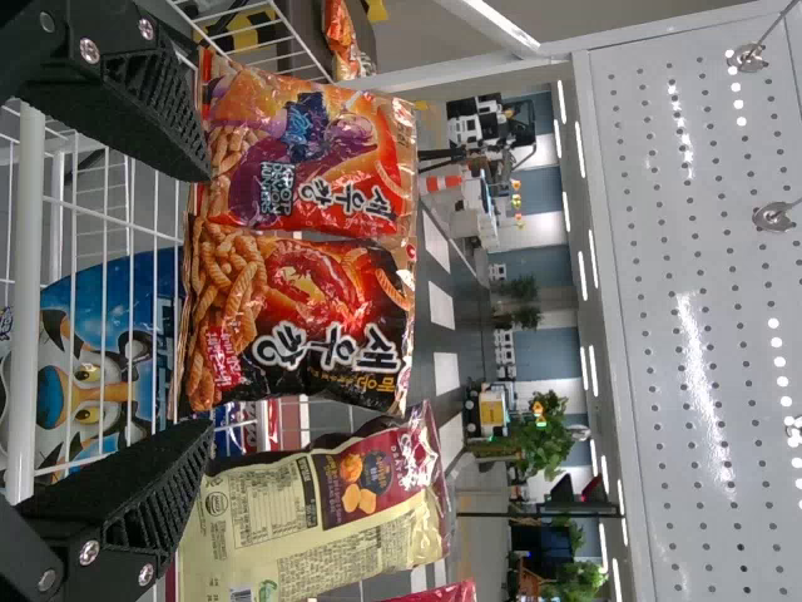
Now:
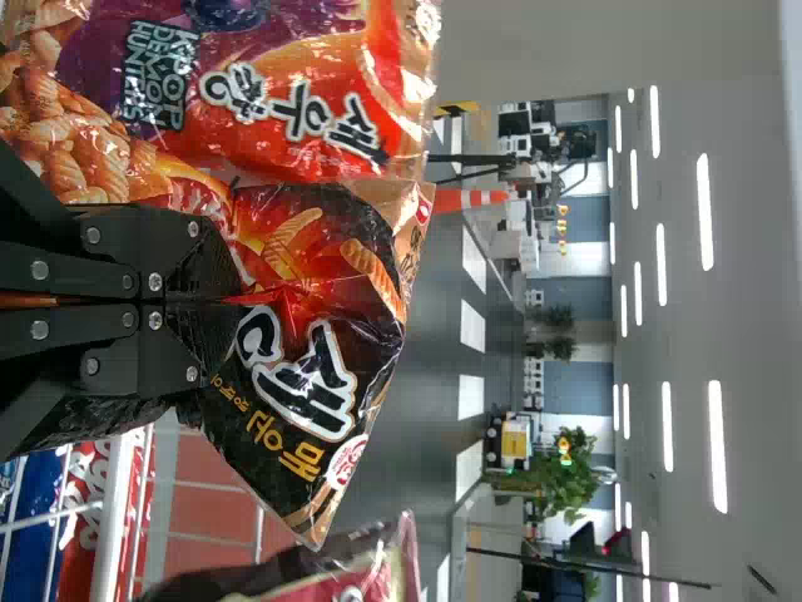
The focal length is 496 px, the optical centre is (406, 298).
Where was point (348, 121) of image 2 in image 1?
[375, 200]
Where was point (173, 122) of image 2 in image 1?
[285, 211]
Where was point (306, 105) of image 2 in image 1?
[352, 195]
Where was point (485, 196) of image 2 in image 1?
[441, 181]
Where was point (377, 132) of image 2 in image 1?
[390, 203]
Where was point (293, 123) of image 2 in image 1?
[347, 205]
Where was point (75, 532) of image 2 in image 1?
[244, 438]
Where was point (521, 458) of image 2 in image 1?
[500, 425]
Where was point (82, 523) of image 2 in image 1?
[246, 433]
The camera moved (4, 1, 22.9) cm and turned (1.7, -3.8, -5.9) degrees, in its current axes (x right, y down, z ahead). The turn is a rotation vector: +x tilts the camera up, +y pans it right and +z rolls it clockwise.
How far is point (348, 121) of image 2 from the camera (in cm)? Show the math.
Same point in image 1: (375, 200)
Lens distortion: small
Without the rotation = (375, 200) rotated by (-1.7, 3.8, 5.9) degrees = (417, 214)
Disparity in y = 214 − 121 = 93 px
Pixels from centre = 214 − 298 = -84 px
Depth = (focal length × move down − pixels from centre × move ahead) / disparity = (496 × 1 − (-84) × 22.9) / 93 = (496 − (-1923.6)) / 93 = 2419.6 / 93 = 26.0 cm
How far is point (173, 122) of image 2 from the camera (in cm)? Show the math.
Same point in image 1: (285, 211)
Lens distortion: small
Without the rotation = (285, 211) rotated by (-1.7, 3.8, 5.9) degrees = (328, 217)
Disparity in x = 328 − 173 = 155 px
Pixels from centre = 328 − 406 = -78 px
Depth = (focal length × move right − pixels from centre × move ahead) / disparity = (496 × 4 − (-78) × 22.9) / 155 = (1984 − (-1786.2)) / 155 = 3770.2 / 155 = 24.3 cm
